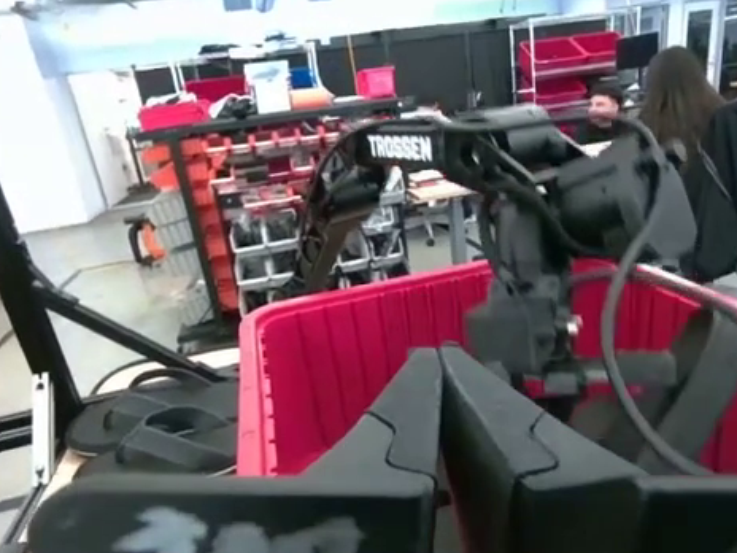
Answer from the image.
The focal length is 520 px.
Can you tell if the surface at 89,280 is closer to the camera than the surface at 164,216? Answer yes or no. No.
Can you tell if the surface at 30,359 is closer to the camera than the surface at 578,539? Answer yes or no. No.
Can you tell if the surface at 194,391 is closer to the camera than the surface at 221,339? Answer yes or no. Yes.
Based on this photo, what's the distance between the surface at 89,280 and the surface at 30,359 in millimetres? About 4183 mm.
